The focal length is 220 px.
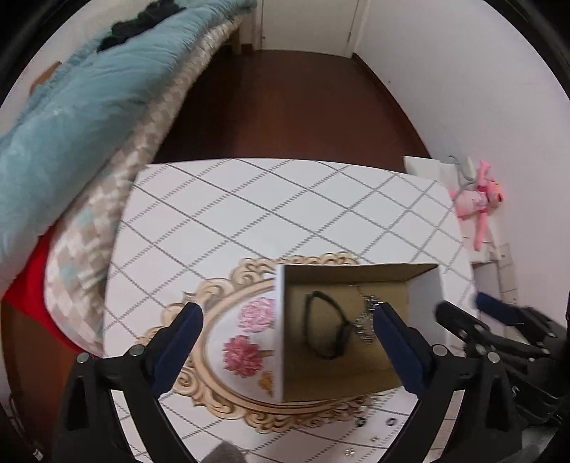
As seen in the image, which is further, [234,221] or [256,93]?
[256,93]

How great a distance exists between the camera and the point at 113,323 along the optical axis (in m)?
0.202

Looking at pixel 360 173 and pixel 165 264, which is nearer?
pixel 165 264

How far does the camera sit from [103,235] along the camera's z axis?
0.831 feet

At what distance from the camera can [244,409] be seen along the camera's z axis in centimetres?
18.7

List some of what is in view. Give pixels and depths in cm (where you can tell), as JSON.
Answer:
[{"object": "blue duvet", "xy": [71, 117]}, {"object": "silver chain", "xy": [367, 320]}, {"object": "open white cardboard box", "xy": [424, 284], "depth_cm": 21.7}, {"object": "patterned table", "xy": [249, 199], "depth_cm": 28.3}, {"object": "black wristband", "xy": [324, 330], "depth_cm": 22.8}]

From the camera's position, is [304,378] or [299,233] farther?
[299,233]

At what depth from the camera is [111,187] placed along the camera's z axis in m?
0.270

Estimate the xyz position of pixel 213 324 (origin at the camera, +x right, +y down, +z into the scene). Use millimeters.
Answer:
(-81, 92, 222)

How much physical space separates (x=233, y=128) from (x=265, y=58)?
1028mm

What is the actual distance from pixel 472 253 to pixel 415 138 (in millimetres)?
761

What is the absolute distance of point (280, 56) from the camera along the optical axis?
4.452 feet

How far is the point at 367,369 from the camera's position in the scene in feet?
0.703

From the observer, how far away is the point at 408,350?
7.0 cm

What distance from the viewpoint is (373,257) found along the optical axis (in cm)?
26.8

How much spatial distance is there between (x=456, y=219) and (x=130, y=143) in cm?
62.2

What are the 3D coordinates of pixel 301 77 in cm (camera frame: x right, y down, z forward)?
(10.6, -115.2, 120.9)

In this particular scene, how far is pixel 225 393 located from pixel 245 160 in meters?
0.310
